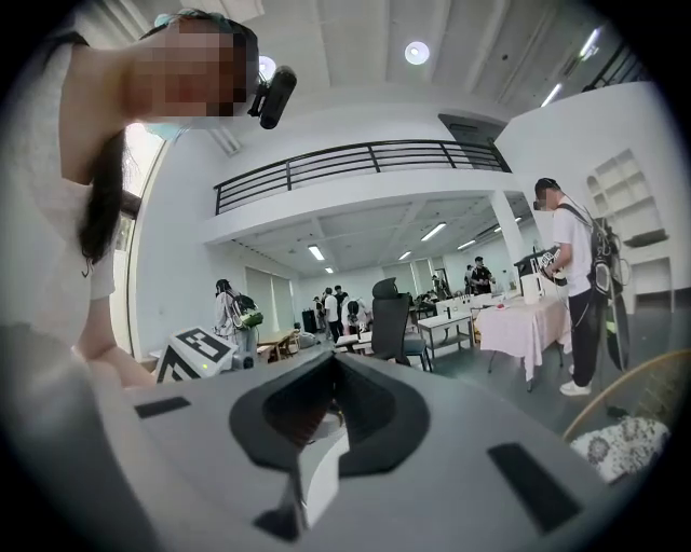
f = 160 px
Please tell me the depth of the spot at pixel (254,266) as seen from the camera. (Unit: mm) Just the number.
3838
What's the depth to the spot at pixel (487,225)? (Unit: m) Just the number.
4.038
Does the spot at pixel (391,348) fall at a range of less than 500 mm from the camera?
Nope.
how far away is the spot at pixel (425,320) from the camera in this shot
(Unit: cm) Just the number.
224.0
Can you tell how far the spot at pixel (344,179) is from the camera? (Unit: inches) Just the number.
87.3
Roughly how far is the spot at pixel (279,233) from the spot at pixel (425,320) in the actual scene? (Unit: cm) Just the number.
310.3
